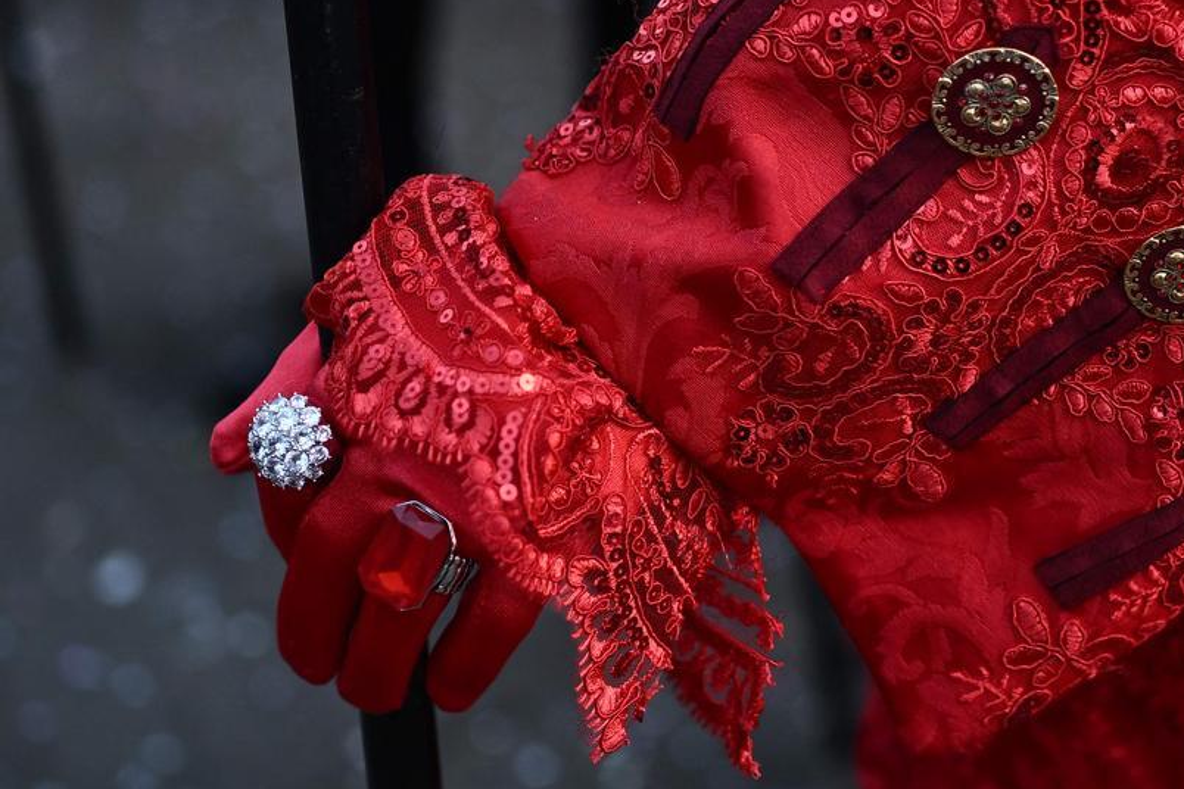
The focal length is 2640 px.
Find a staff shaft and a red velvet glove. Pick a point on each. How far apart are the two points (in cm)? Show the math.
Staff shaft: at (330, 234), depth ≈ 72.0 cm
Red velvet glove: at (343, 552), depth ≈ 67.3 cm
Offset in the image plane ≈ 8.2 cm
Depth offset = 72.0 − 67.3 = 4.7 cm
Straight-line distance = √(offset in the image plane² + depth offset²) = √(8.2² + 4.7²) = 9.5 cm
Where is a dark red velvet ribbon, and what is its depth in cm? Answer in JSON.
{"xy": [1044, 358], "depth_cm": 70.2}
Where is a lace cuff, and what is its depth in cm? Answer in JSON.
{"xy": [551, 462], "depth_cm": 66.4}
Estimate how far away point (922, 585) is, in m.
0.715
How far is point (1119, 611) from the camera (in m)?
0.712
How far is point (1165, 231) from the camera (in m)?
0.690
